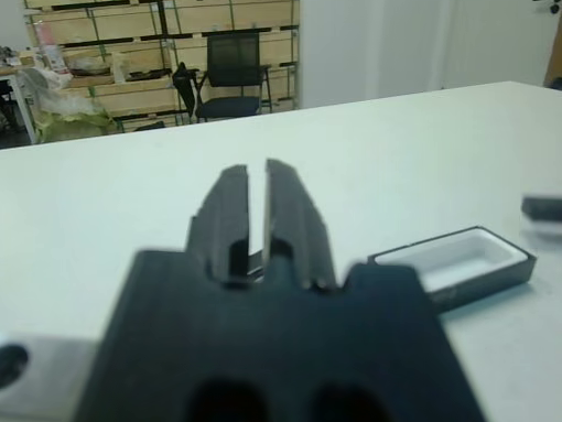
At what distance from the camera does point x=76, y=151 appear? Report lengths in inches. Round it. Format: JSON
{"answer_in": 23}
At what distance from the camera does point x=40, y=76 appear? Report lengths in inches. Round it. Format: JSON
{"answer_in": 90}
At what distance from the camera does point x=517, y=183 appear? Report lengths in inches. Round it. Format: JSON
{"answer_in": 15}
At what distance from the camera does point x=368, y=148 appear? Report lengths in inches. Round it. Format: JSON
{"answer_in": 20}
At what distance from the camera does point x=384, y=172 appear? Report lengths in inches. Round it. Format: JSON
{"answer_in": 17}
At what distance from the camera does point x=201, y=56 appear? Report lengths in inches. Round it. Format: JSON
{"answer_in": 103}
